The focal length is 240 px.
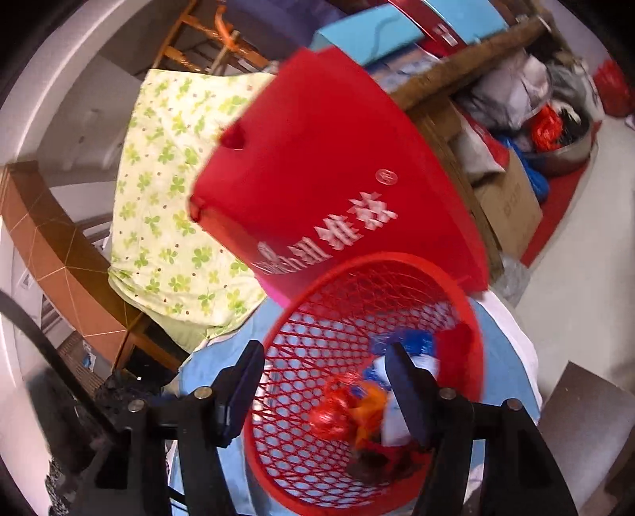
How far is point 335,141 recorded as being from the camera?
0.180 m

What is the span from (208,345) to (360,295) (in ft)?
2.845

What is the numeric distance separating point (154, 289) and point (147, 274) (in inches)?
3.74

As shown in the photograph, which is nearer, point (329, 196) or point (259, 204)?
point (329, 196)

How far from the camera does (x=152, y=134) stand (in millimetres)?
880

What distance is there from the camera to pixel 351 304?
0.283 meters

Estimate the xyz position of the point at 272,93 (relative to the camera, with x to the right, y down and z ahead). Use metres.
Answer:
(-0.040, -0.151, 0.152)

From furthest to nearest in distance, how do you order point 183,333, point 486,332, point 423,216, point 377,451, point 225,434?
point 183,333
point 486,332
point 423,216
point 377,451
point 225,434

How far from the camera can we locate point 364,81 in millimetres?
158

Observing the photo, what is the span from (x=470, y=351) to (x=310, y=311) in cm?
19.6

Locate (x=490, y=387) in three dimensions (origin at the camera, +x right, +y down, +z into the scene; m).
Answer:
(0.187, 0.120, 0.203)

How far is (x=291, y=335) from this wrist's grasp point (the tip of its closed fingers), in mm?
165

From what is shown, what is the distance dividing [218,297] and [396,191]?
3.474 feet

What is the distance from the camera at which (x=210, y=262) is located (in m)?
1.122

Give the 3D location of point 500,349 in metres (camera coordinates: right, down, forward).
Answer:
(0.207, 0.080, 0.219)

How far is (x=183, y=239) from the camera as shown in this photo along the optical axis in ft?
3.548

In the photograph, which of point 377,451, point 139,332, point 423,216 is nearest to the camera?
point 377,451

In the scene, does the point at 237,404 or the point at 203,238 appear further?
the point at 203,238

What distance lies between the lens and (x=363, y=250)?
256 millimetres

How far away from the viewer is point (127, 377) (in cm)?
101.9

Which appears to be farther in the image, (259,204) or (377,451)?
(259,204)

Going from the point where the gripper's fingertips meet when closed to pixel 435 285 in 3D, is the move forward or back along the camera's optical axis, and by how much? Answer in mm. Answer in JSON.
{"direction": "forward", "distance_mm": 42}

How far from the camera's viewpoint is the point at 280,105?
0.526ft

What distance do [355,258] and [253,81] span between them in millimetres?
634

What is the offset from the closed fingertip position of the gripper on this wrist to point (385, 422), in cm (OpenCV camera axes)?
(4.5, 6.7, 2.2)

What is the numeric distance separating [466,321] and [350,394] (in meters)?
0.168

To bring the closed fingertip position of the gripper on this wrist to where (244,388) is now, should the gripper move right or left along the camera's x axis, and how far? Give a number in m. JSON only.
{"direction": "left", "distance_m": 0.031}
